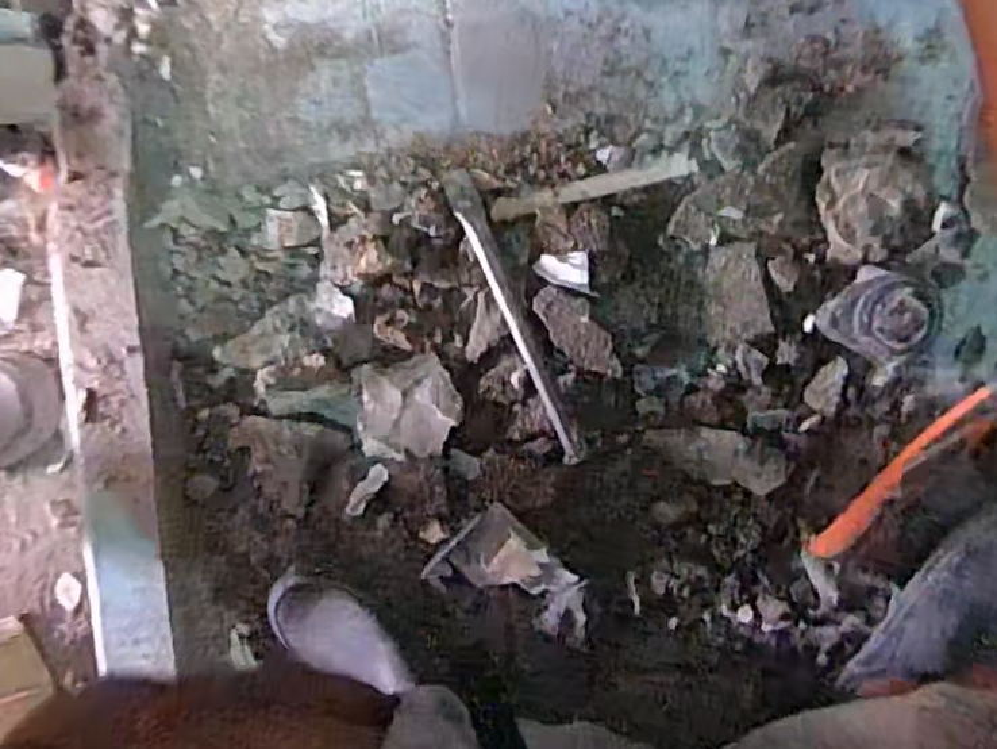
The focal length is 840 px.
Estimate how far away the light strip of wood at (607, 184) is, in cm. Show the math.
Opposite edges: (490, 212), (695, 162)
Actual span ~ 16.0 cm
Apparent span = sqrt((695 - 490)**2 + (212 - 162)**2) = 211 px
Distance = focal length * actual span / apparent span = 840 * 16.0 / 211 = 63.7 cm
